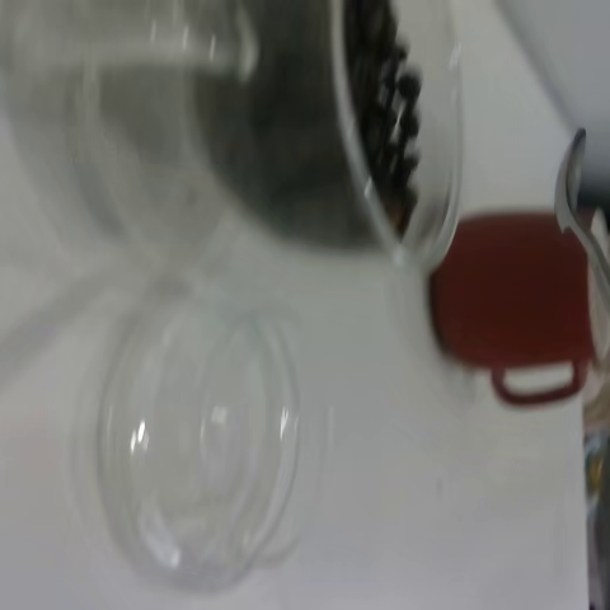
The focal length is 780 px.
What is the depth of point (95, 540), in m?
0.199
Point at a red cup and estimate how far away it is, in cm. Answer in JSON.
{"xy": [510, 289], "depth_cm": 39.9}
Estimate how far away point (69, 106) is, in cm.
19.7
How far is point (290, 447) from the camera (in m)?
0.286
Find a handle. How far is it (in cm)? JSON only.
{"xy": [510, 397], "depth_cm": 47.3}
